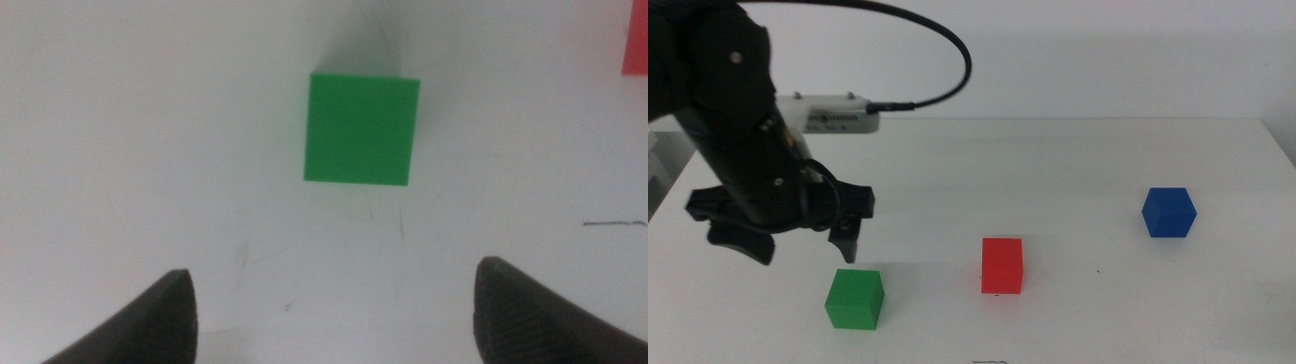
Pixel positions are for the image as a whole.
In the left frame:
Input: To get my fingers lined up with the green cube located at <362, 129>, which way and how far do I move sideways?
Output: right 1.3 cm
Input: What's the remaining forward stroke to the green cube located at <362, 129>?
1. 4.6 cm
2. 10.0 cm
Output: 2
